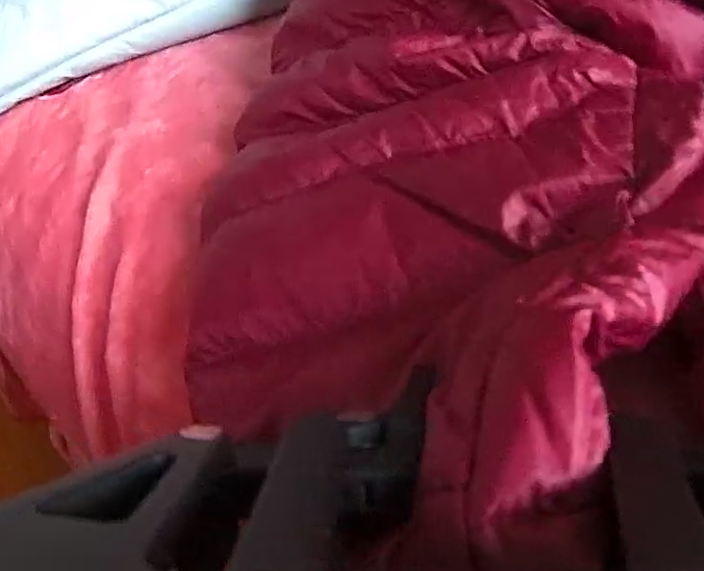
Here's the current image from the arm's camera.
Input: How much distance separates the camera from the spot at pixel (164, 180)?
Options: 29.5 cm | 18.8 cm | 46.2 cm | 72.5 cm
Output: 29.5 cm
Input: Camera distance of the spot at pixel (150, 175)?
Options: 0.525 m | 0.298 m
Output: 0.298 m
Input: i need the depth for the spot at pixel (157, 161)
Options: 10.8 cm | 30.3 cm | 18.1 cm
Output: 30.3 cm
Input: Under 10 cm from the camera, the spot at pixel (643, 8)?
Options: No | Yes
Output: No
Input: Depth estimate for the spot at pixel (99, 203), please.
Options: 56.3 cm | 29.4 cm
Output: 29.4 cm
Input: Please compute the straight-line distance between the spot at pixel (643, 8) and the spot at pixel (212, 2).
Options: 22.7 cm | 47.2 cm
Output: 22.7 cm
